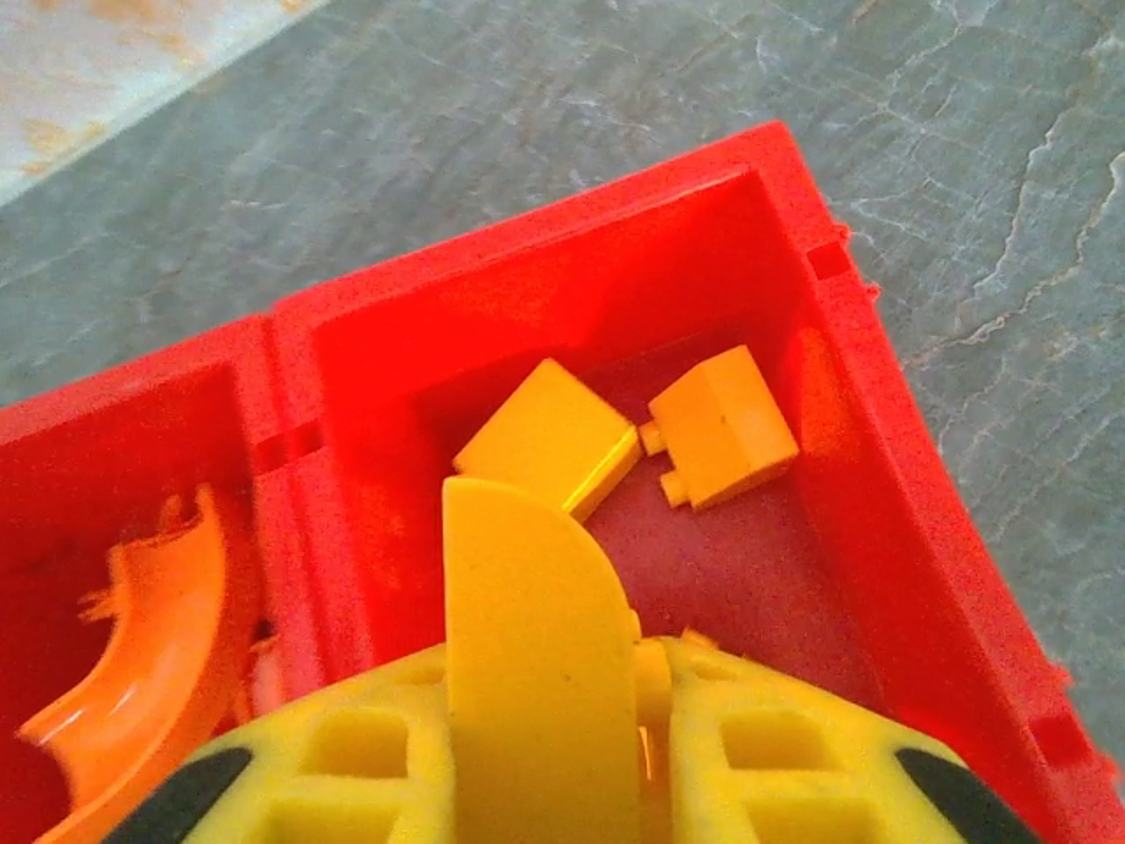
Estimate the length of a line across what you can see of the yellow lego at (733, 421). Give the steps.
Real size ≈ 3.1 cm
Edge pixels: (670, 453), (774, 401)
Size in pixels = sqrt((774 - 670)^2 + (453 - 401)^2) = 116 px
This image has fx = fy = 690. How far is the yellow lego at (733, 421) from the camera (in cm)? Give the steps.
Distance from the camera = focal length * real size / size in pixels = 690 * 3.1 / 116 = 18.4 cm
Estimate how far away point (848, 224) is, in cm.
21.8
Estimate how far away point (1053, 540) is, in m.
0.183
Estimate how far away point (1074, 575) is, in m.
0.180
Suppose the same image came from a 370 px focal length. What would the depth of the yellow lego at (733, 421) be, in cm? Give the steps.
Distance from the camera = focal length * real size / size in pixels = 370 * 3.1 / 116 = 9.9 cm
